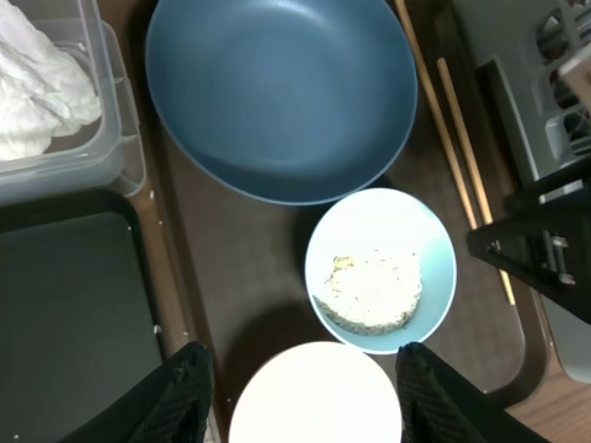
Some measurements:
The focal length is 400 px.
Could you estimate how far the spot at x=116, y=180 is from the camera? 29.4 cm
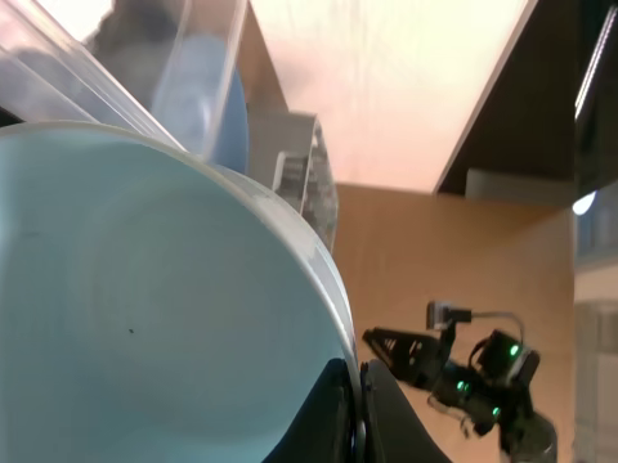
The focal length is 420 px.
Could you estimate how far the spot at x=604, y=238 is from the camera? 250.6 cm
